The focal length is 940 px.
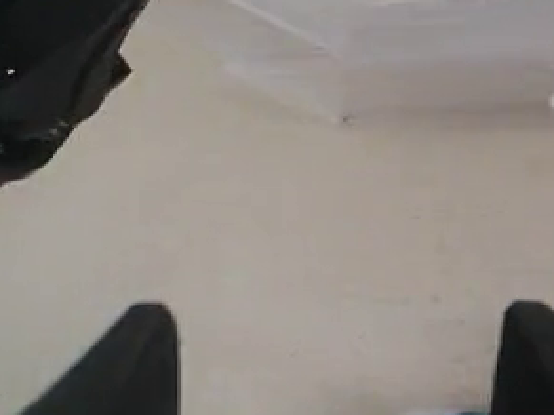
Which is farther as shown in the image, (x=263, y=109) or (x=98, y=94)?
(x=263, y=109)

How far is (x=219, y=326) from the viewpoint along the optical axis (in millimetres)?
498

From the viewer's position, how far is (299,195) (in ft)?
1.56

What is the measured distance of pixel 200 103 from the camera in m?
0.58

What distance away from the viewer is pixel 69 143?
71.7cm

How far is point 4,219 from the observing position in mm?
764

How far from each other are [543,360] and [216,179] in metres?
0.45

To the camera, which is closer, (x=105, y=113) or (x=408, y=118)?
(x=408, y=118)

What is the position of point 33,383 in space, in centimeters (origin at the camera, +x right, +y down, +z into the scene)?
(-15.8, 11.3, 64.1)

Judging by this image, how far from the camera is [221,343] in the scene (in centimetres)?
49.3

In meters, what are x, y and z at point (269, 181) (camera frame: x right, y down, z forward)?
(-0.004, -0.014, 0.501)

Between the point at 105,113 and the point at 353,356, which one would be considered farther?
the point at 105,113

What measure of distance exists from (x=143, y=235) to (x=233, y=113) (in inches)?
3.87

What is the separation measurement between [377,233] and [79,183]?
318 millimetres

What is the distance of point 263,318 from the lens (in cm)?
47.2

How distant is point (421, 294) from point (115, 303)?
252mm

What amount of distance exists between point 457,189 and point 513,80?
5.3 centimetres

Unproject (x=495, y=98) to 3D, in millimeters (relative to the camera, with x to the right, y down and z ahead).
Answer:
(92, -46, 387)

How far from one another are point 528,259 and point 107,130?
1.280 ft

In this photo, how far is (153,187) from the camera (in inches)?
23.49

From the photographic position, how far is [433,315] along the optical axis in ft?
1.26
